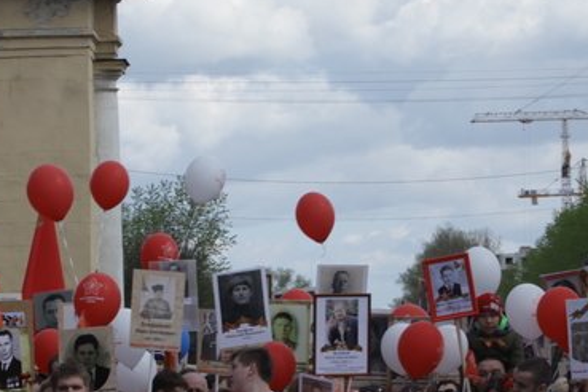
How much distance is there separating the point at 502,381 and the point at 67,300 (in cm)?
388

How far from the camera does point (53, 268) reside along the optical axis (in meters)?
25.3

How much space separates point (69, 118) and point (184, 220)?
156 ft

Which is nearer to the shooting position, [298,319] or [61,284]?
[298,319]

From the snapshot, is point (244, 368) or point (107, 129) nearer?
point (244, 368)

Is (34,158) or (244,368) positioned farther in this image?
(34,158)

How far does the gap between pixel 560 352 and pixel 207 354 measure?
165 inches

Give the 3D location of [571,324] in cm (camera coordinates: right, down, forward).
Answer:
(176, 82, 1542)

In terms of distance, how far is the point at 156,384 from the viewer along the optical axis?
1537cm

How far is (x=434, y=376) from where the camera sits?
19.8 m

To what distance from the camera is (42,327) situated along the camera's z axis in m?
20.0

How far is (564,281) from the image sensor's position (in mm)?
22025

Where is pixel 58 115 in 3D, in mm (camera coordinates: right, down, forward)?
(-3027, -1033, 31400)

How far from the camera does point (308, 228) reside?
70.6 feet

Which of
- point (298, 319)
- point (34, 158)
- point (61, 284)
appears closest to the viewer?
point (298, 319)

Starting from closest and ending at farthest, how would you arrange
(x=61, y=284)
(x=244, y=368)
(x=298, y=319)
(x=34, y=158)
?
1. (x=244, y=368)
2. (x=298, y=319)
3. (x=61, y=284)
4. (x=34, y=158)

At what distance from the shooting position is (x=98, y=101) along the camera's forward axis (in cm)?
3209

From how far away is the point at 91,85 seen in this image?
104ft

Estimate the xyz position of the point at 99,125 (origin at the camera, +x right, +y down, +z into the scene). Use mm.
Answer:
(-2550, -931, 32069)

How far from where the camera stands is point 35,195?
22721mm

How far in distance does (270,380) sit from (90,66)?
58.7 ft

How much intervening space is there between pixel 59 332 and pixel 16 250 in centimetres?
1425

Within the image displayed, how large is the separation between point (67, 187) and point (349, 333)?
648 centimetres
